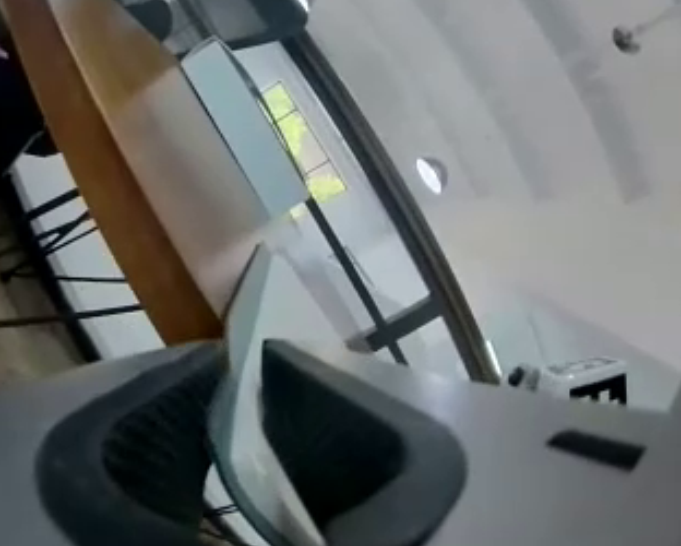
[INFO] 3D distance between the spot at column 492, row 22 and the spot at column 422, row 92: 2.1m
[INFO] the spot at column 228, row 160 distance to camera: 0.3m
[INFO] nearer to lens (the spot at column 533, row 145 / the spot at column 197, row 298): The spot at column 197, row 298
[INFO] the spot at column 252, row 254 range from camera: 0.2m
